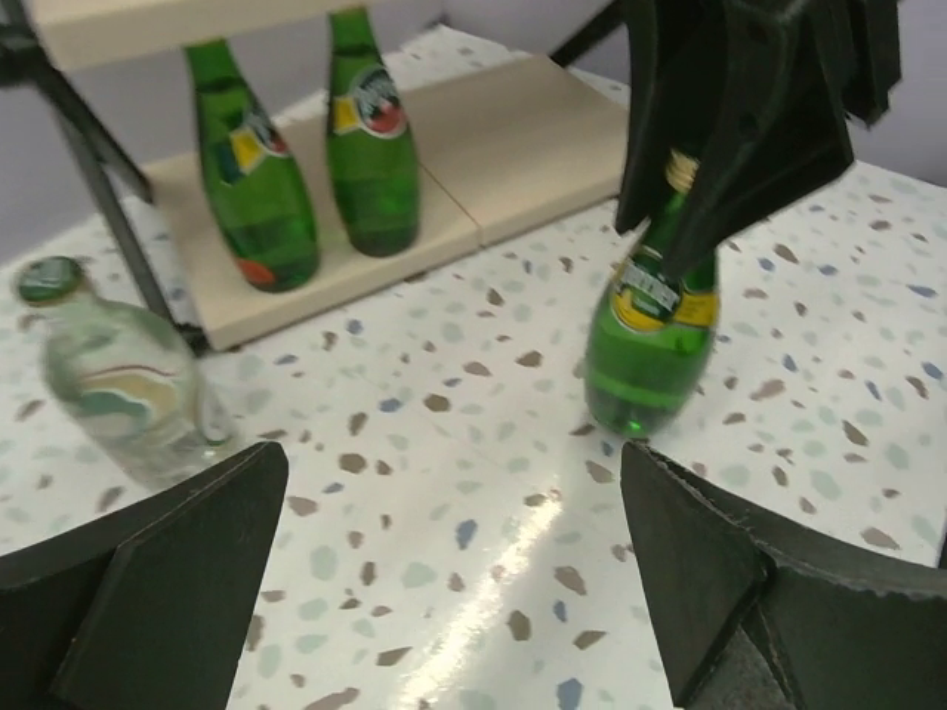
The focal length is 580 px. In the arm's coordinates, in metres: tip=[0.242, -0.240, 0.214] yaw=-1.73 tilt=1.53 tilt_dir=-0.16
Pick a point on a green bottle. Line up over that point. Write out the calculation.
Green bottle: at (258, 195)
Going straight down, the gripper lands at: (474, 650)
Gap right in the image ≈ -0.138 m
Gap up in the image ≈ 0.245 m
Image right, in the arm's axes = (cos(yaw), sin(yaw)) = (cos(-1.73), sin(-1.73)) = (-0.159, -0.987)
Image up, in the arm's axes = (-sin(yaw), cos(yaw)) = (0.987, -0.159)
Move = gap right * image right + gap up * image up = -0.138 * (-0.159, -0.987) + 0.245 * (0.987, -0.159) = (0.264, 0.097) m
Target = tip + move = (0.242, -0.240) + (0.264, 0.097) = (0.506, -0.143) m
Length of the move = sqrt(0.264^2 + 0.097^2) = 0.281 m
Lined up before moving (within 0.02 m)? 0.281 >= 0.02, so no
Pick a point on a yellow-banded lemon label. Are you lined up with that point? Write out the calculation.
Yellow-banded lemon label: at (648, 302)
Going straight down, the gripper lands at: (474, 650)
Gap right in the image ≈ 0.086 m
Gap up in the image ≈ 0.119 m
Image right, in the arm's axes = (cos(yaw), sin(yaw)) = (cos(-1.73), sin(-1.73)) = (-0.159, -0.987)
Image up, in the arm's axes = (-sin(yaw), cos(yaw)) = (0.987, -0.159)
Move = gap right * image right + gap up * image up = 0.086 * (-0.159, -0.987) + 0.119 * (0.987, -0.159) = (0.104, -0.104) m
Target = tip + move = (0.242, -0.240) + (0.104, -0.104) = (0.346, -0.344) m
Length of the move = sqrt(0.104^2 + (-0.104)^2) = 0.147 m
Lined up (within 0.02 m)? 0.147 >= 0.02, so no
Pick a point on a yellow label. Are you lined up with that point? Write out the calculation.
Yellow label: at (346, 111)
Going straight down, the gripper lands at: (474, 650)
Gap right in the image ≈ -0.080 m
Gap up in the image ≈ 0.289 m
Image right, in the arm's axes = (cos(yaw), sin(yaw)) = (cos(-1.73), sin(-1.73)) = (-0.159, -0.987)
Image up, in the arm's axes = (-sin(yaw), cos(yaw)) = (0.987, -0.159)
Move = gap right * image right + gap up * image up = -0.080 * (-0.159, -0.987) + 0.289 * (0.987, -0.159) = (0.298, 0.033) m
Target = tip + move = (0.242, -0.240) + (0.298, 0.033) = (0.540, -0.207) m
Length of the move = sqrt(0.298^2 + 0.033^2) = 0.300 m
Lined up (within 0.02 m)? 0.300 >= 0.02, so no
